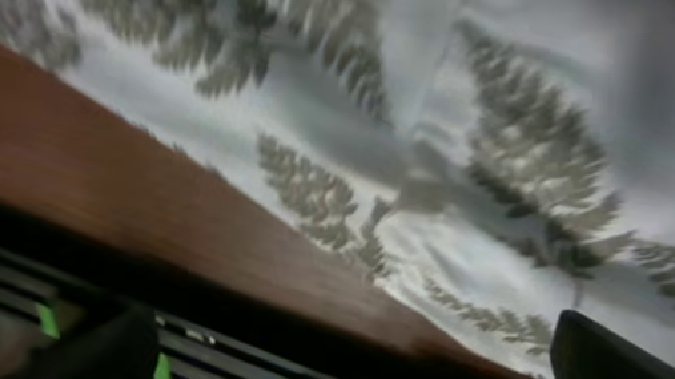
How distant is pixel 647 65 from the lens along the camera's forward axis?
107 millimetres

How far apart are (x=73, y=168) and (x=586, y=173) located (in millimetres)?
212

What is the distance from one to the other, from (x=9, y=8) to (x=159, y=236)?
0.358 feet

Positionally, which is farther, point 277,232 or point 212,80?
point 277,232

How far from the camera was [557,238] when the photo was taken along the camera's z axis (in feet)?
0.451

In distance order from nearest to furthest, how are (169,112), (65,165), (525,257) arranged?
(525,257) → (169,112) → (65,165)

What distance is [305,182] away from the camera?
0.155 m

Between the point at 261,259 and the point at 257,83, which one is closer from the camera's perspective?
the point at 257,83

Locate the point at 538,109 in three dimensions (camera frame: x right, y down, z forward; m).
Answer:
(0.058, -0.023, 0.121)

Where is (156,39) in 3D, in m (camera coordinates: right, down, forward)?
(-0.064, -0.053, 0.154)

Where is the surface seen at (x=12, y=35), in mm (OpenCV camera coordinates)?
(-131, -62, 177)

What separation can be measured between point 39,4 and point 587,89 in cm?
19.3

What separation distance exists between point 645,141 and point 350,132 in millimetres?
85

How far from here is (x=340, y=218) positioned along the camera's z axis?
0.512 ft

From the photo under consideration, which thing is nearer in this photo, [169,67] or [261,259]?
[169,67]

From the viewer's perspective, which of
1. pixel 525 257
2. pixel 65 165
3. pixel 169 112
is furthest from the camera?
pixel 65 165

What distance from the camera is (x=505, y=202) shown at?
13.7 centimetres

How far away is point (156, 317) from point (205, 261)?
3.7 centimetres

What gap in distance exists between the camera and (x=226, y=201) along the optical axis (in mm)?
187

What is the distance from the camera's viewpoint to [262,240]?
19.2cm

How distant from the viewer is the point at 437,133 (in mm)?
135

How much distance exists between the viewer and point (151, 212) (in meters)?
0.204

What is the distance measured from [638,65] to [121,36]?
0.166 metres
